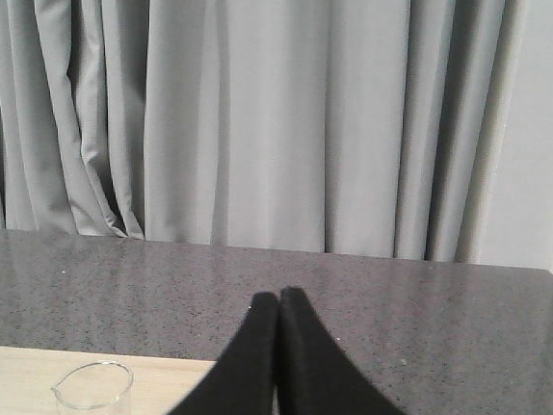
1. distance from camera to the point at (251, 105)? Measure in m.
0.73 m
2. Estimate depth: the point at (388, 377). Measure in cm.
47 cm
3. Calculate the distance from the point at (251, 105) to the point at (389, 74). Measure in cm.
21 cm
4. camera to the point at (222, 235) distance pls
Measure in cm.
79 cm
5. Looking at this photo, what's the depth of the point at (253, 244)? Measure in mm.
783 mm
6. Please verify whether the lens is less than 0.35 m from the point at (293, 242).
no
